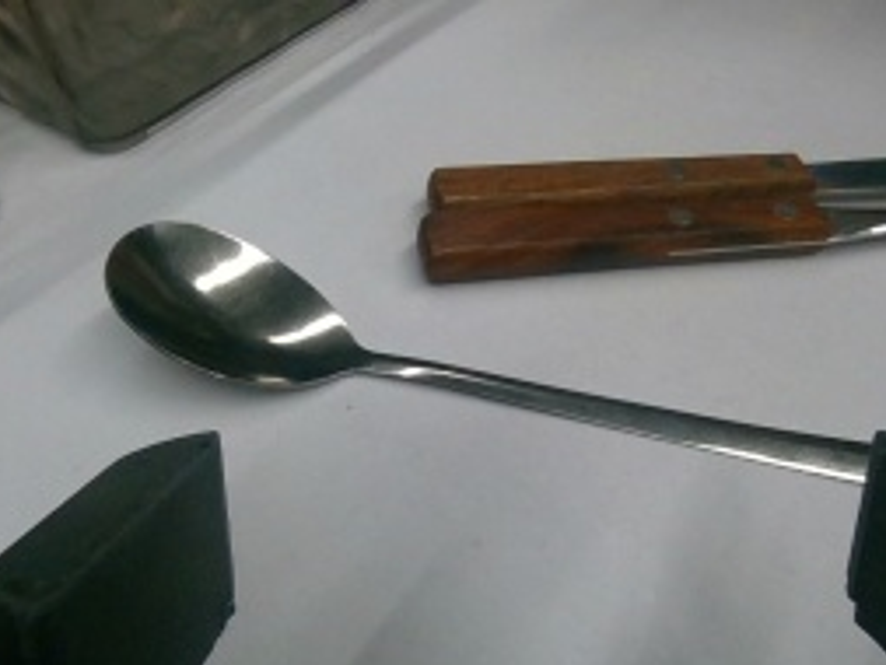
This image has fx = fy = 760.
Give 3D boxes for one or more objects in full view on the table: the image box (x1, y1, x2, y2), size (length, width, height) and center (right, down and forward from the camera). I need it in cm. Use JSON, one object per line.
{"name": "silver metal spoon", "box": [105, 224, 868, 483], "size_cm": [15.4, 2.7, 2.0], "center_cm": [1.1, 0.4, 15.4]}

